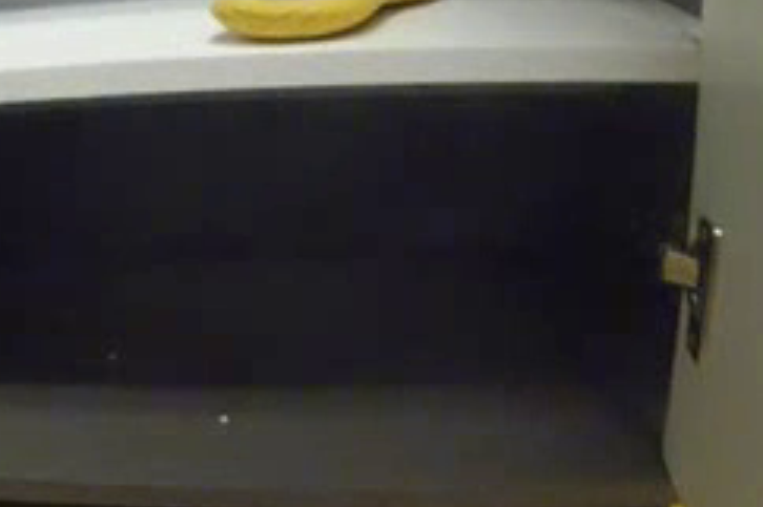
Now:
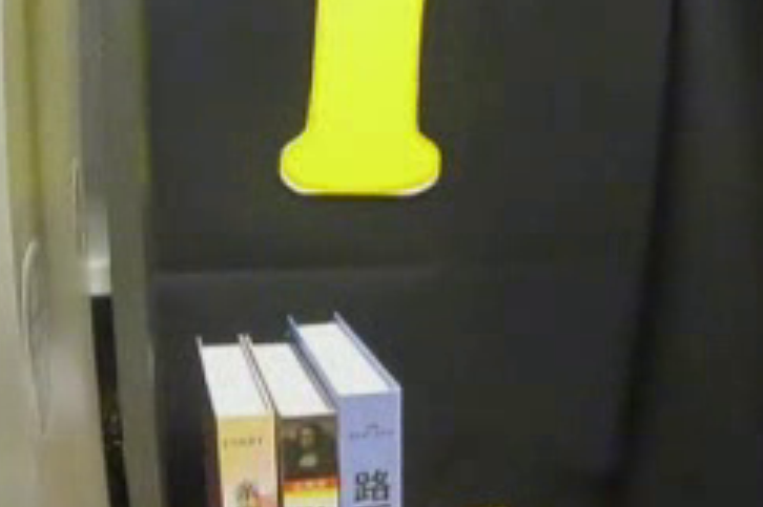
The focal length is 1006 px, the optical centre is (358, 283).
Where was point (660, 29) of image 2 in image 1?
out of view
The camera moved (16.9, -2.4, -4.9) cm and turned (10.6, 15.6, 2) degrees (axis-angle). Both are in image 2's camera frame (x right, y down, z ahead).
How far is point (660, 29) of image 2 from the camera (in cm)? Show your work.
In image 1: out of view, so can't triangulate
Depth by eye ≈ 106.0 cm
